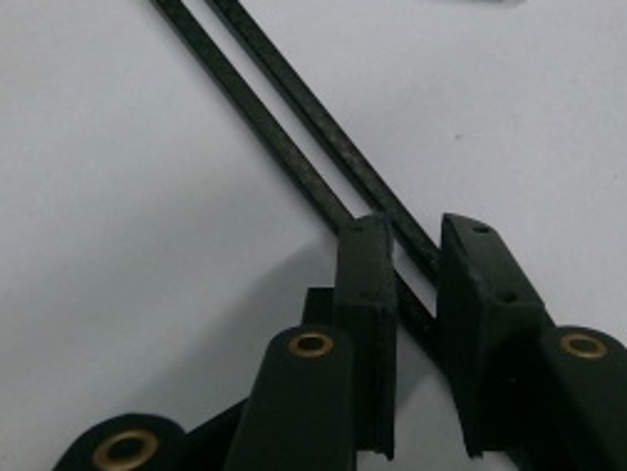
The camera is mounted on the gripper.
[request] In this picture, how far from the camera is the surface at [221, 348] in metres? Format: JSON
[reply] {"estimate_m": 0.113}
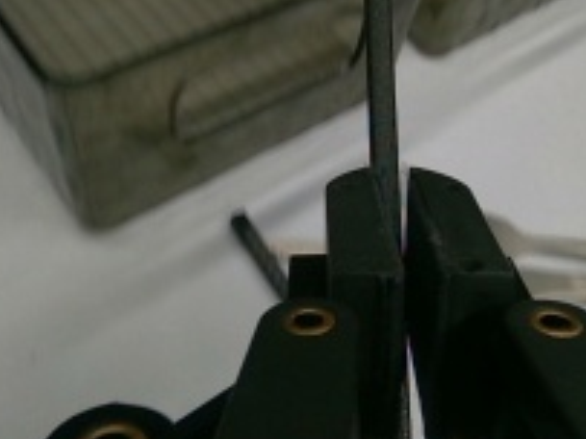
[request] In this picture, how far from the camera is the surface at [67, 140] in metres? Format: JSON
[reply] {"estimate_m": 0.190}
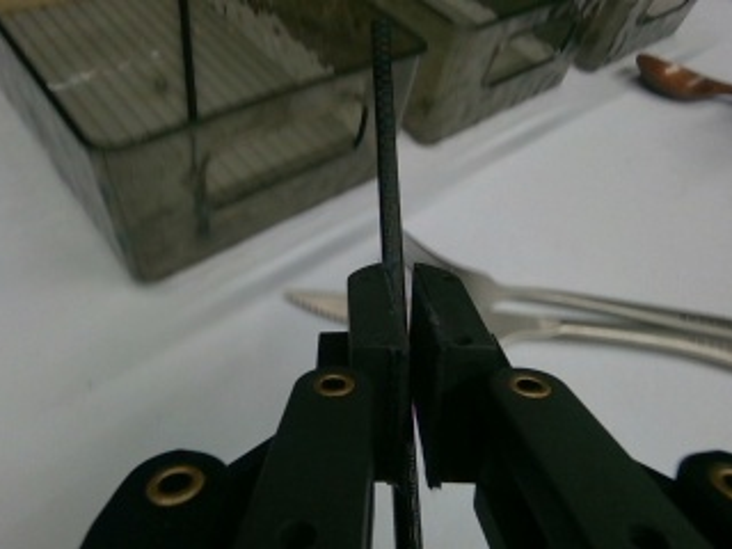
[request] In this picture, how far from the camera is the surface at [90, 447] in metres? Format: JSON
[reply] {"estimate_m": 0.179}
